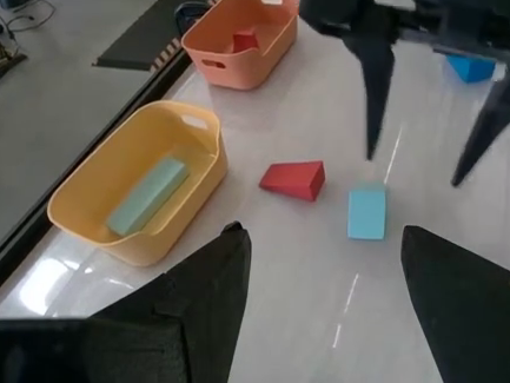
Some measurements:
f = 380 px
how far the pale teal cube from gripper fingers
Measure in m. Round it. 0.21 meters.
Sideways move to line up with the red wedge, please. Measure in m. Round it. Left: 0.01 meters.
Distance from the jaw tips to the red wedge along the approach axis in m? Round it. 0.23 meters.
